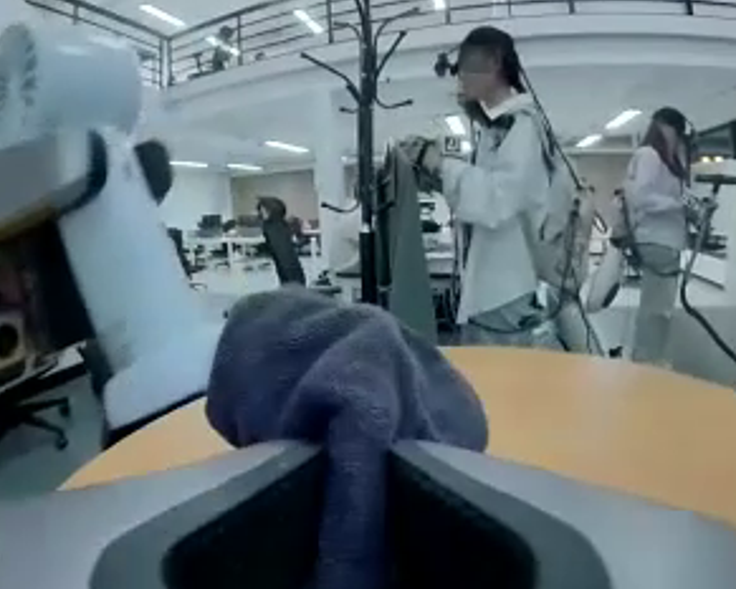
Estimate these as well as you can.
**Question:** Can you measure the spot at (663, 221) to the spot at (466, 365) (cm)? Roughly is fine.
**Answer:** 164

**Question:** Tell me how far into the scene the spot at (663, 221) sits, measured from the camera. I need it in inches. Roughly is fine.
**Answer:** 63

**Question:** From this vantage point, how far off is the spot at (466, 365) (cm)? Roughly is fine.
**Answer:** 70

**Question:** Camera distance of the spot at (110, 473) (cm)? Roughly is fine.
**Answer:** 39

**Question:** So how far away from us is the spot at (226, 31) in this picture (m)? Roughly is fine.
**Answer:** 3.94

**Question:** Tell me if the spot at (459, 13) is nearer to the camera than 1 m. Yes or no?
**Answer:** no

